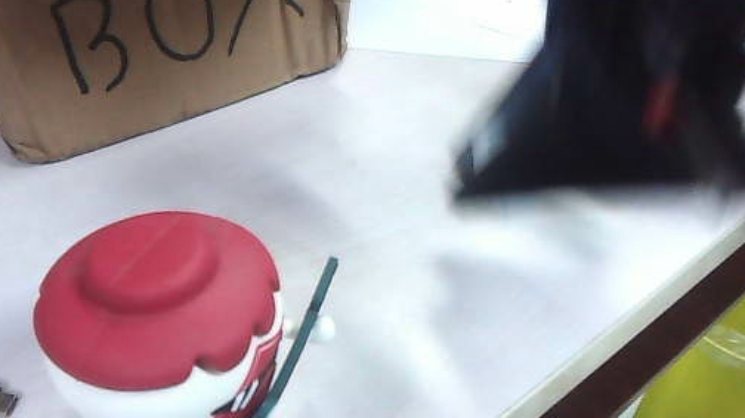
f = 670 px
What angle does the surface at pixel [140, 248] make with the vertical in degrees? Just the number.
88
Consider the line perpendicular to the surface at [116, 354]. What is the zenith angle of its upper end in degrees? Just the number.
30
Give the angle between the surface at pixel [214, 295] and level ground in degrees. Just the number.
30
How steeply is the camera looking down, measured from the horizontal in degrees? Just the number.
42
